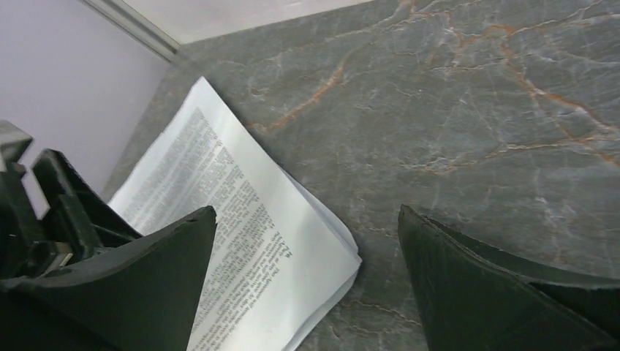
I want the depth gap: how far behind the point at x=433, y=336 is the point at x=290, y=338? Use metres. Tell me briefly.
I'd say 0.059 m.
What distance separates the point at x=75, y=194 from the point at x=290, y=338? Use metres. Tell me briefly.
~0.160 m
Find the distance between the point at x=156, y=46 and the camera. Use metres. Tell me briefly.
About 0.498 m.
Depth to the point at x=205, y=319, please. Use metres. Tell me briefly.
I'd say 0.210 m.
